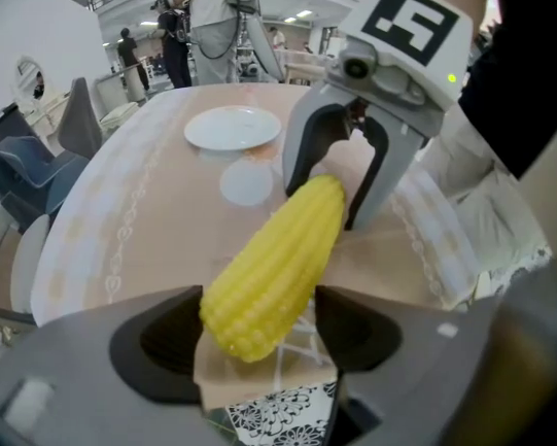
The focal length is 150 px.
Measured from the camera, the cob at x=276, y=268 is 9.8 centimeters away.
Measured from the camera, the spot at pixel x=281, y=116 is 25.8 centimeters away.
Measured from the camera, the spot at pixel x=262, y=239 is 10.6 centimeters away.
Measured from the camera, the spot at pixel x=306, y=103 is 12.5 centimeters away.
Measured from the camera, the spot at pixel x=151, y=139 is 18.1 centimeters away.
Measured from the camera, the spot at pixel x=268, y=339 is 7.7 centimeters away.
